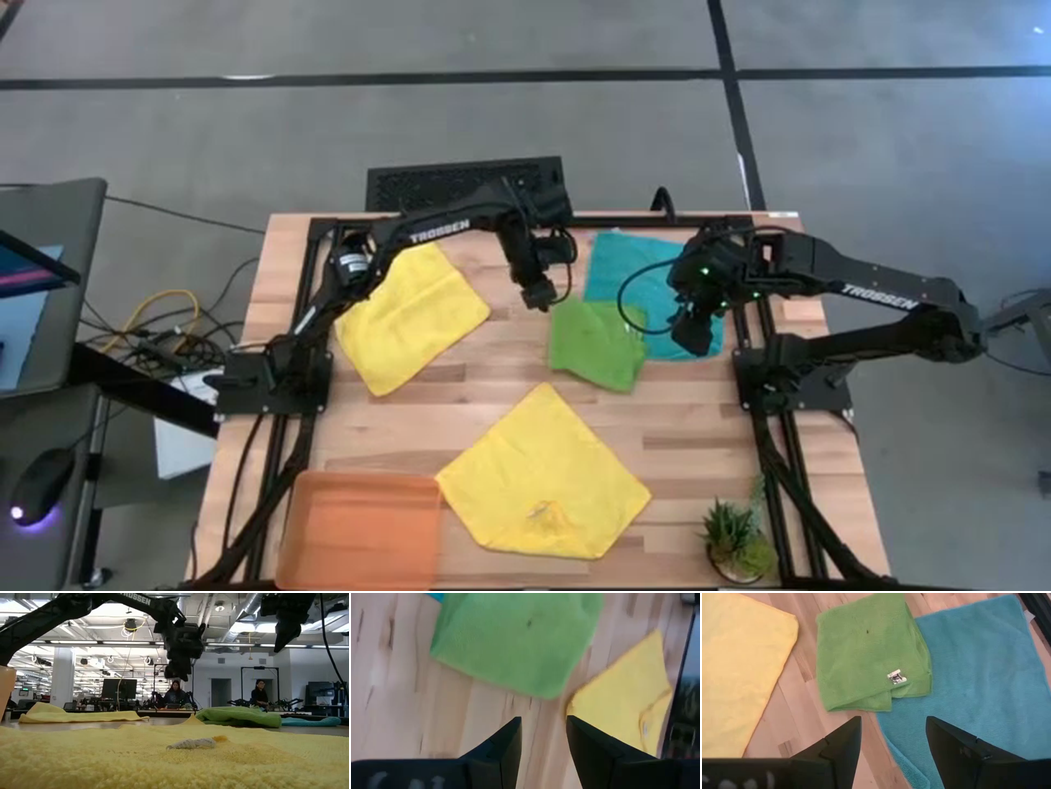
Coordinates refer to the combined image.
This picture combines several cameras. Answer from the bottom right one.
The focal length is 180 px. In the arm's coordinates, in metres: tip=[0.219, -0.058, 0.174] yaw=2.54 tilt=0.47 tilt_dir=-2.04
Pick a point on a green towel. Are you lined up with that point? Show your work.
Green towel: at (865, 653)
Going straight down, the gripper lands at: (891, 715)
Offset right in the picture ≈ -0.040 m
Offset up in the picture ≈ 0.097 m
Picture right, in the arm's axes = (cos(yaw), sin(yaw)) = (cos(2.54), sin(2.54)) = (-0.824, 0.566)
Picture up, in the arm's axes = (-sin(yaw), cos(yaw)) = (-0.566, -0.824)
Move = offset right × picture right + offset up × picture up = -0.040 × (-0.824, 0.566) + 0.097 × (-0.566, -0.824) = (-0.022, -0.103) m
New position = tip + move = (0.219, -0.058) + (-0.022, -0.103) = (0.197, -0.161) m
Distance to move = √((-0.022)² + (-0.103)²) = 0.105 m
Lined up (within 0.02 m)? 0.105 ≥ 0.02, so no
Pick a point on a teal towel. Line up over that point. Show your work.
Teal towel: at (975, 674)
Going straight down, the gripper lands at: (891, 715)
Offset right in the picture ≈ 0.140 m
Offset up in the picture ≈ 0.066 m
Picture right, in the arm's axes = (cos(yaw), sin(yaw)) = (cos(2.54), sin(2.54)) = (-0.824, 0.566)
Picture up, in the arm's axes = (-sin(yaw), cos(yaw)) = (-0.566, -0.824)
Move = offset right × picture right + offset up × picture up = 0.140 × (-0.824, 0.566) + 0.066 × (-0.566, -0.824) = (-0.153, 0.025) m
New position = tip + move = (0.219, -0.058) + (-0.153, 0.025) = (0.066, -0.033) m
Distance to move = √((-0.153)² + 0.025²) = 0.155 m
Lined up before the move (within 0.02 m)? 0.155 ≥ 0.02, so no
